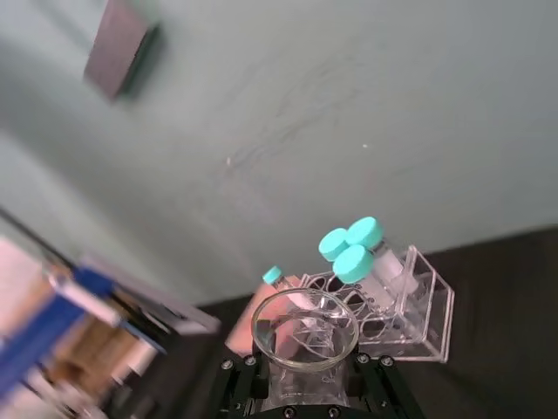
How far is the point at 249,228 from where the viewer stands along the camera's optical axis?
104.5 cm

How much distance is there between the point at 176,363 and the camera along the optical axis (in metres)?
0.695

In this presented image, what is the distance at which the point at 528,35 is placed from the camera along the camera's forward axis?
0.464 metres

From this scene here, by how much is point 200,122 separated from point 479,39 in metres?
0.584

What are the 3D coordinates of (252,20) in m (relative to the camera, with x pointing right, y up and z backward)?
(-0.046, 0.337, -0.605)

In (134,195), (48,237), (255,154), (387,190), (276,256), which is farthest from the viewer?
(48,237)

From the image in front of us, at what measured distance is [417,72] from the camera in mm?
552

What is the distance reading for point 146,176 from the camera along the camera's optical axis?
1090 millimetres

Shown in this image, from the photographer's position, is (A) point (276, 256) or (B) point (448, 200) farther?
(A) point (276, 256)

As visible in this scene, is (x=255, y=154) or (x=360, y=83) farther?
(x=255, y=154)

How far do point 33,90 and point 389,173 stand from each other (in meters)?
1.060

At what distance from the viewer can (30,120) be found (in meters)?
1.152

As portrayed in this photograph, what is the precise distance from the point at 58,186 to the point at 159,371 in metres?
1.052

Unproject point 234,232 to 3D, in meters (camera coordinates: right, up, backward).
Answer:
(-0.142, -0.071, -1.099)

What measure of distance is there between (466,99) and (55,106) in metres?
1.103

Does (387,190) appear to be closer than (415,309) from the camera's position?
No

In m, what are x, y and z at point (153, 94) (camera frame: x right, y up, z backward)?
(-0.302, 0.280, -0.829)

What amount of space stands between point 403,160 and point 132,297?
2.060 feet

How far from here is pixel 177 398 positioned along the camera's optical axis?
592 mm

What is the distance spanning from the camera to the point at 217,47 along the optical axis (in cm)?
67.0

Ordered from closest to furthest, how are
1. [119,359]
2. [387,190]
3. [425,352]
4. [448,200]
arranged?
[425,352] < [448,200] < [387,190] < [119,359]

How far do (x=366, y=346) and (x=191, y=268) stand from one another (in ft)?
3.791

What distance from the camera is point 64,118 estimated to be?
1059 millimetres
